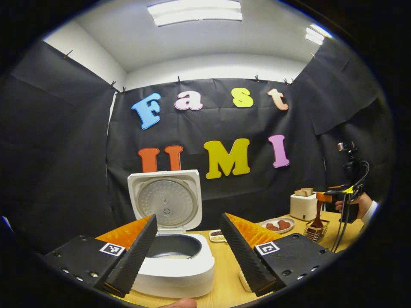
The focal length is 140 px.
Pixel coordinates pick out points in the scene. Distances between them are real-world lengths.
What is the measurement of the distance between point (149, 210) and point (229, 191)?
582 mm

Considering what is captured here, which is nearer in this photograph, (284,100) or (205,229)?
(205,229)

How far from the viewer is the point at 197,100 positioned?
980 mm

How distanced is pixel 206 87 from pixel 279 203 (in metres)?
1.172

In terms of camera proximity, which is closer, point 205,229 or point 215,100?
point 205,229

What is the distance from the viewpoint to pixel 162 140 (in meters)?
0.889

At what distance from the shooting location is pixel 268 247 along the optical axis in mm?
64

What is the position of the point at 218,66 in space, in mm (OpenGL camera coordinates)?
(182, 1170, -1303)

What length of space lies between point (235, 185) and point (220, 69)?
53.74 inches

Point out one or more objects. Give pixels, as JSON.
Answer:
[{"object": "holder", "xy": [315, 233]}, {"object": "white rice cooker", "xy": [176, 265]}]

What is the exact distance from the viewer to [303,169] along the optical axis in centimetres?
85.9

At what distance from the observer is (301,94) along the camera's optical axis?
0.958 meters

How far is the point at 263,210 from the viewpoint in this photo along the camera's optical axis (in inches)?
32.83

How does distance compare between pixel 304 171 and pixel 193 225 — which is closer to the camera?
pixel 193 225

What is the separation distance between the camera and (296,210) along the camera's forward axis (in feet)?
1.865

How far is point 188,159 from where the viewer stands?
2.876 feet

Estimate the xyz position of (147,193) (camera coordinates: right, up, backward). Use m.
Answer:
(-0.185, -0.145, -0.399)

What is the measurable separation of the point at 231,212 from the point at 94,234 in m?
0.931
